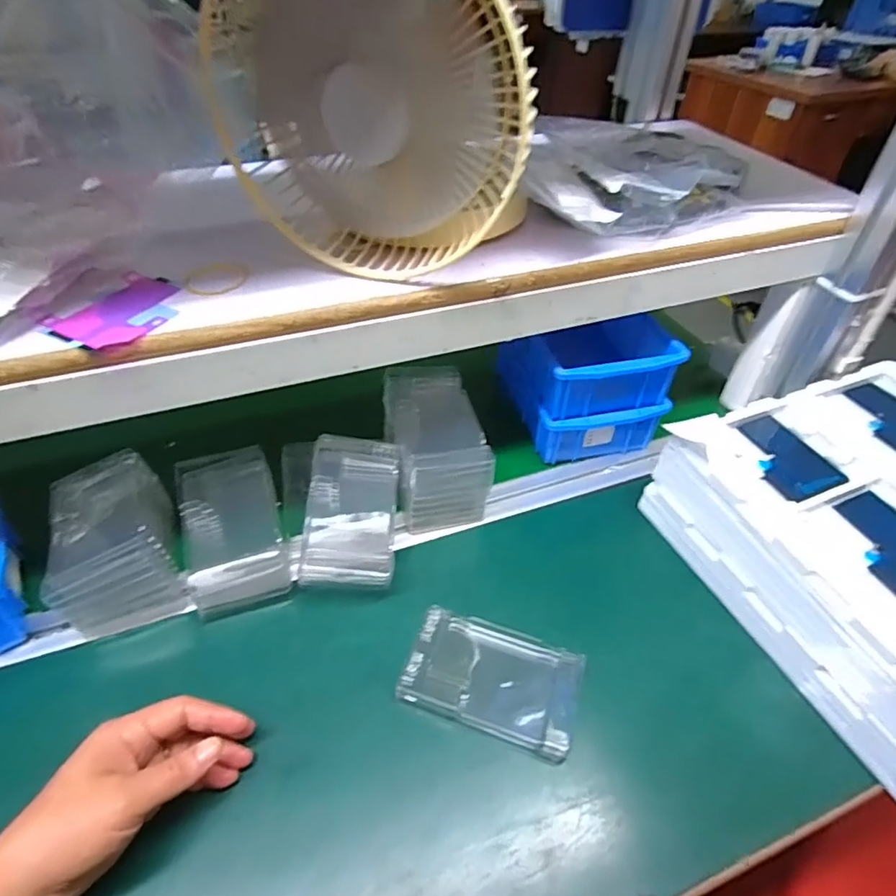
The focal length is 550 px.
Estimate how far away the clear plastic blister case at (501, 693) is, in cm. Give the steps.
Edge pixels: (413, 645), (576, 711)
Actual size ≈ 13.4 cm
Size in the image = √((576 - 413)² + (711 - 645)²) = 176 px
Depth = focal length × actual size / size in the image = 550 × 13.4 / 176 = 41.9 cm
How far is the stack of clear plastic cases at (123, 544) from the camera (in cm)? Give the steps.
Edge pixels: (113, 454), (113, 634)
Actual size ≈ 15.0 cm
Size in the image = 634 - 454 = 180 px
Depth = focal length × actual size / size in the image = 550 × 15.0 / 180 = 45.8 cm
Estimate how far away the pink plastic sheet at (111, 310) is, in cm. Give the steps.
Edge pixels: (65, 341), (175, 285)
Actual size ≈ 8.1 cm
Size in the image = √((175 - 65)² + (341 - 285)²) = 123 px
Depth = focal length × actual size / size in the image = 550 × 8.1 / 123 = 36.2 cm
